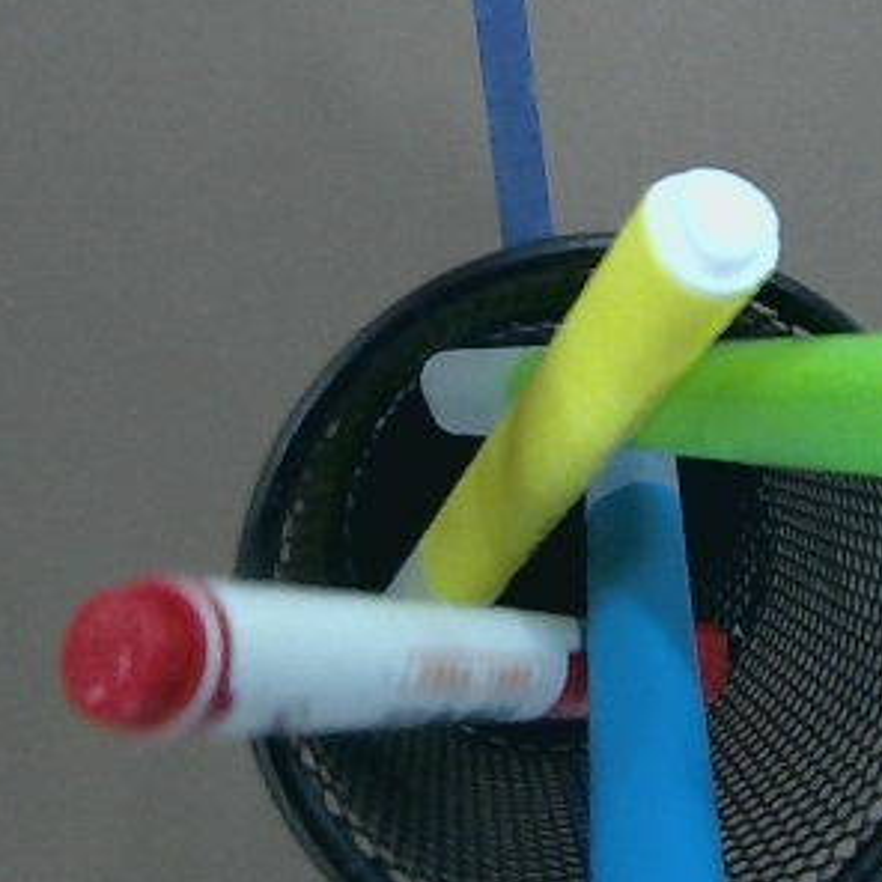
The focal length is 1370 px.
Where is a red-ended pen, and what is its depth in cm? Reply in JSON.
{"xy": [168, 657], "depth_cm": 11.5}
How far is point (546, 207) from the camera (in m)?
0.263
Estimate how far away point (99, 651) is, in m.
0.115
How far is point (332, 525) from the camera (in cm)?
22.3
